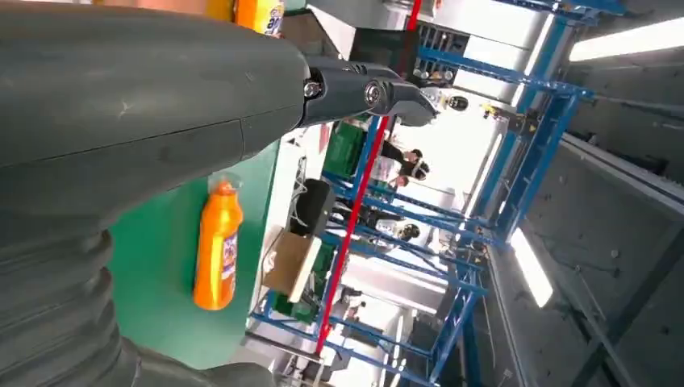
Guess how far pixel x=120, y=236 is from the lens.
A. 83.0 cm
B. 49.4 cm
B. 49.4 cm
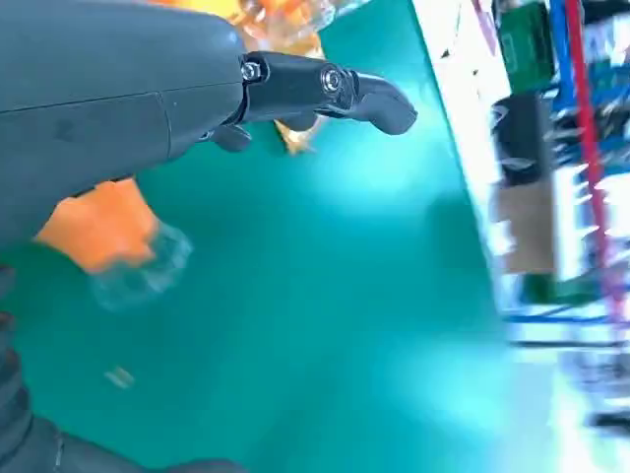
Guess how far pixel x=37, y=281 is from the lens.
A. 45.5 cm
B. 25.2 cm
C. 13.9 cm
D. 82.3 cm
B. 25.2 cm
